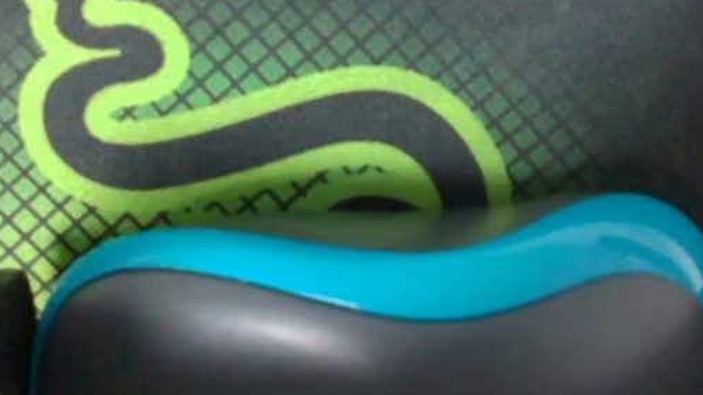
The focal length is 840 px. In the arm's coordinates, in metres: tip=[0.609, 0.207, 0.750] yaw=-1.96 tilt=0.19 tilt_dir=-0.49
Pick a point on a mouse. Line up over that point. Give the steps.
Mouse: pixel (392, 334)
Spot straight below the gripper: (381, 320)
Error right in the image: about 0.000 m
Error up in the image: about 0.011 m
Image right, in the arm's axes = (cos(yaw), sin(yaw)) = (cos(-1.96), sin(-1.96)) = (-0.379, -0.925)
Image up, in the arm's axes = (-sin(yaw), cos(yaw)) = (0.925, -0.379)
Move = error right * image right + error up * image up = 0.000 * (-0.379, -0.925) + 0.011 * (0.925, -0.379) = (0.010, -0.004) m
Target = tip + move = (0.609, 0.207) + (0.010, -0.004) = (0.619, 0.203) m
Distance to move = sqrt(0.010^2 + (-0.004)^2) = 0.011 m
Lined up already (within 0.02 m)? 0.011 < 0.02, so yes
